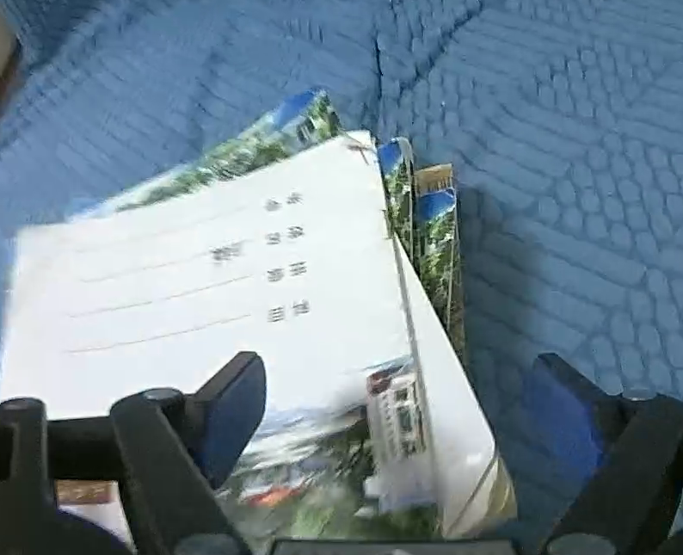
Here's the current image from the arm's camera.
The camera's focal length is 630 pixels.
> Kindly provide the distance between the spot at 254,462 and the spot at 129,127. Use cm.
It comes to 30.0 centimeters.
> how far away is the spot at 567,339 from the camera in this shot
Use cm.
That's 22.5 centimeters.
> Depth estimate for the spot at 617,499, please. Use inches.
Close to 2.6 inches.
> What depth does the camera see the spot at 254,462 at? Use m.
It's about 0.182 meters away.
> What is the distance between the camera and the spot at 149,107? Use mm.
About 412 millimeters from the camera.
